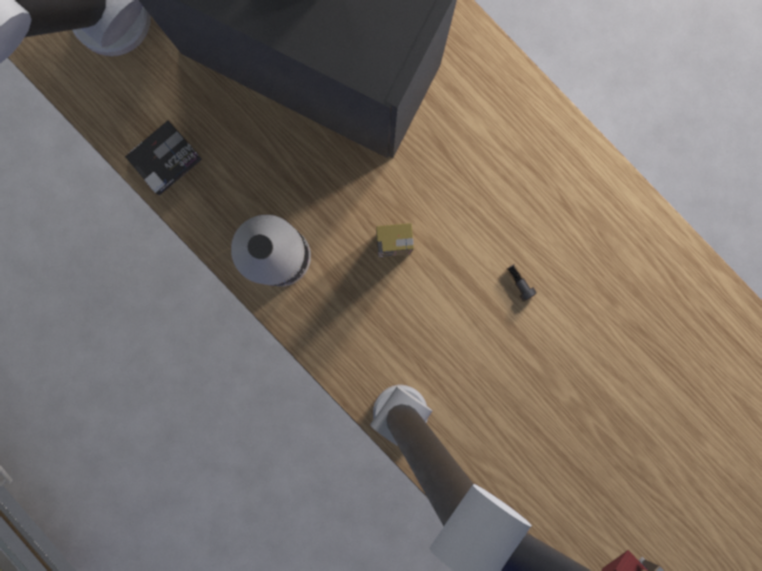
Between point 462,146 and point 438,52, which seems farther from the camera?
point 462,146

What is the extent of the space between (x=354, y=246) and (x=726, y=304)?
0.547 m

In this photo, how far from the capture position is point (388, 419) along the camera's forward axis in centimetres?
166.1

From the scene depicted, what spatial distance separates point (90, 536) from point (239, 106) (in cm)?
131.9

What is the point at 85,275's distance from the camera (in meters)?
2.753

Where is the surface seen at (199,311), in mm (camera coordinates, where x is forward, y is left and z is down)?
(2752, 403, 58)

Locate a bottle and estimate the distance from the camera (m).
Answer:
(270, 251), 1.494 m

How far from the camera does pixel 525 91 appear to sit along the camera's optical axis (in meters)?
1.808

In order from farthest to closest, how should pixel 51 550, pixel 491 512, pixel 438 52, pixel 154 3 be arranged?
pixel 51 550 > pixel 438 52 > pixel 154 3 > pixel 491 512

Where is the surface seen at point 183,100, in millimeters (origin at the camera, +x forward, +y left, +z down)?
(1808, 288, -270)

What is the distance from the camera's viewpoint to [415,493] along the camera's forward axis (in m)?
2.747

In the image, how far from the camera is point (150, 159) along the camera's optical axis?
70.04 inches

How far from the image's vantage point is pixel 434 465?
1.252 m

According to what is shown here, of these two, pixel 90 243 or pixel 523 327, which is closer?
pixel 523 327

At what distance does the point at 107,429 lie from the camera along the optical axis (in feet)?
9.018

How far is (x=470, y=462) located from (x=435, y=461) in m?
0.540

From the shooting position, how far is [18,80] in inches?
108.64

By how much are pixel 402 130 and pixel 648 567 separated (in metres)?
0.648

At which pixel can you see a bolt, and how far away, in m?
(521, 284), 1.784 m
